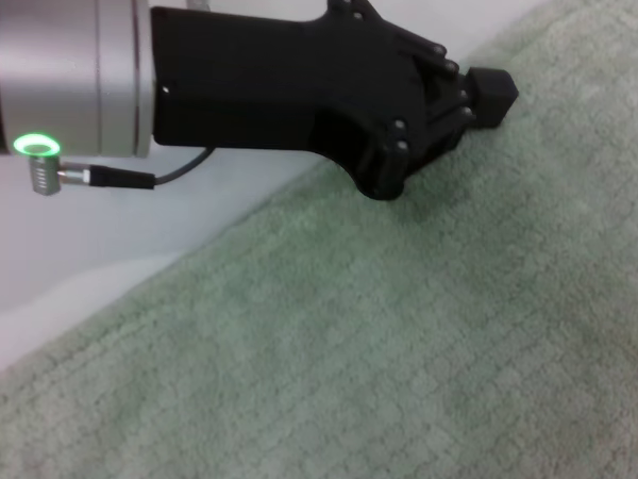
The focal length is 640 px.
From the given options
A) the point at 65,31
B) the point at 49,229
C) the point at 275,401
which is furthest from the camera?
the point at 49,229

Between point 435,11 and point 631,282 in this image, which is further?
point 435,11

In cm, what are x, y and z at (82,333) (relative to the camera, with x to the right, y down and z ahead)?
(-9.5, 3.8, 26.1)

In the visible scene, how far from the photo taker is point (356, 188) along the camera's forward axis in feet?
0.89

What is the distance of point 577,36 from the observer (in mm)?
282

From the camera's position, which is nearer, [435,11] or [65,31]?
[65,31]

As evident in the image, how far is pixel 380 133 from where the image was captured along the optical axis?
0.714 ft

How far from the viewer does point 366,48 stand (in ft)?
0.75

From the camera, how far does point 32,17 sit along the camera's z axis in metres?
0.19

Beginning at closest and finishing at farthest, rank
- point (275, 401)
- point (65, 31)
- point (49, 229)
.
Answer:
1. point (65, 31)
2. point (275, 401)
3. point (49, 229)

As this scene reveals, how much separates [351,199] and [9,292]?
0.510ft

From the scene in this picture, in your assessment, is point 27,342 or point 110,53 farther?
point 27,342

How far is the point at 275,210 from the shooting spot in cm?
27.4

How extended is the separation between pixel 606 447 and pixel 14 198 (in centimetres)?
27.1

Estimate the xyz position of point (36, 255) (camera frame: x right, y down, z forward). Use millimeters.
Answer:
(-126, 7, 292)

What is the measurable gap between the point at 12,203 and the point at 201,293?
0.372 ft

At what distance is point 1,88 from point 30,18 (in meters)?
0.02

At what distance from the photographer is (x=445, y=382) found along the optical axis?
0.749 ft

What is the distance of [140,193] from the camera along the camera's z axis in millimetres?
297

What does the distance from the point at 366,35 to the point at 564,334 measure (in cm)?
12.7

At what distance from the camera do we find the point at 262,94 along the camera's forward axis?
209 mm

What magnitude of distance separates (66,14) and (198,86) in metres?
0.04

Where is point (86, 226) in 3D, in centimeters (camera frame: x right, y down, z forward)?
(-10.5, -0.6, 29.4)
